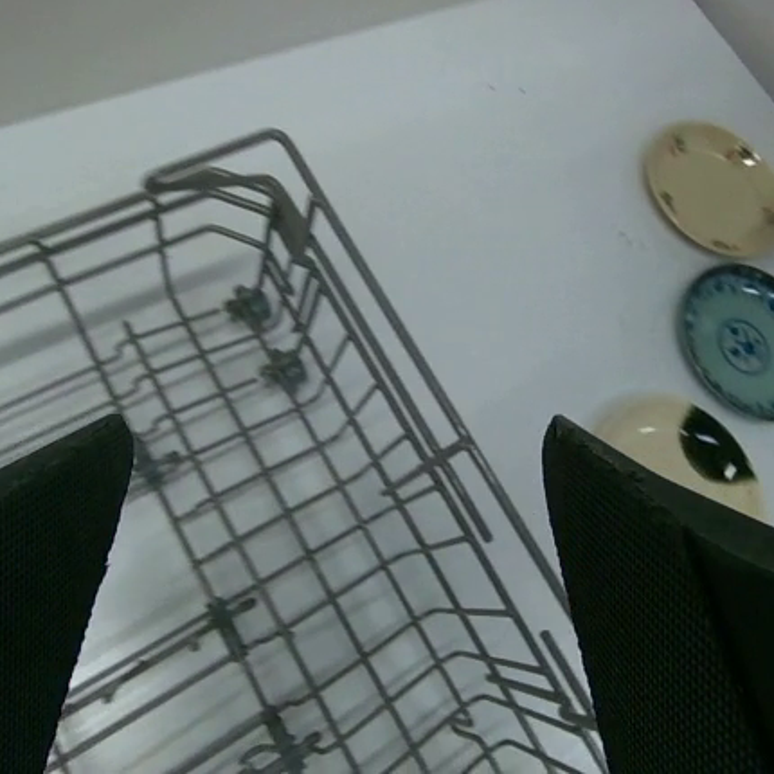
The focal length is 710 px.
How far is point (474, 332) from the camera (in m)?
0.570
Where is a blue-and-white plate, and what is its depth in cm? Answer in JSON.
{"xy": [749, 333], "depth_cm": 63.7}
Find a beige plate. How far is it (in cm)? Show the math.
Pixel: (710, 180)
Opposite edges: (661, 134), (773, 246)
Size in the image = √((773 - 661)² + (246 - 134)²) = 158 px
Real size ≈ 15.3 cm
Depth = focal length × real size / size in the image = 710 × 15.3 / 158 = 68.8 cm
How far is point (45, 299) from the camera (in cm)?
49.5
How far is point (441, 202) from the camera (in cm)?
61.0
